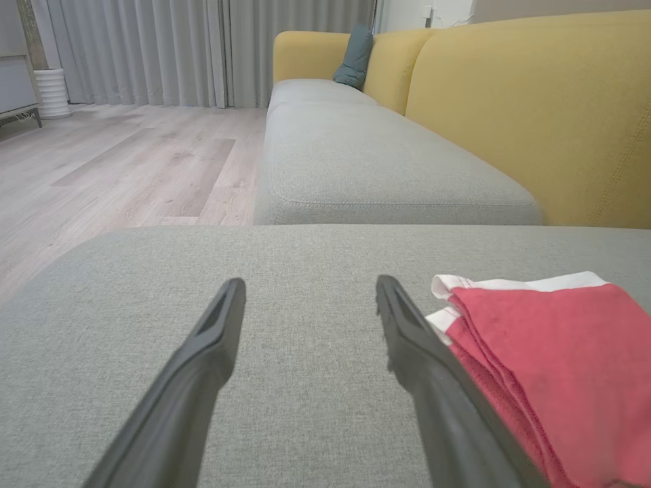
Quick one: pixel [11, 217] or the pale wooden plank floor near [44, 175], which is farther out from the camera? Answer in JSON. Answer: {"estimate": "pale wooden plank floor near [44, 175]"}
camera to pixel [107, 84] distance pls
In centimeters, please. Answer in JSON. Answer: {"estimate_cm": 324.8}
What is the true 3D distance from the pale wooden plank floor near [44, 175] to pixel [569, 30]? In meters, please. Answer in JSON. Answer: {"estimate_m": 2.047}
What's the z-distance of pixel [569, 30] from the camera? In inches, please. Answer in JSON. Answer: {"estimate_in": 27.8}
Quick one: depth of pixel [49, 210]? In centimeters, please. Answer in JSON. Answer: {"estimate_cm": 120.7}
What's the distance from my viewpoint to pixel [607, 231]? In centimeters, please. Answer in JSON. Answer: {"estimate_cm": 46.5}
